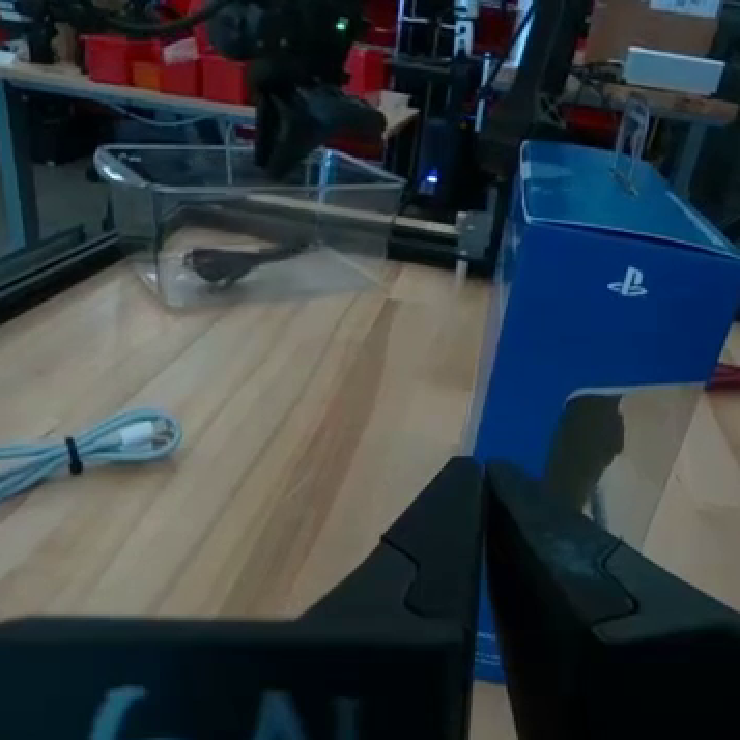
how long the box at (214, 220) in real life
Report lengths in metres. Number only. 0.234
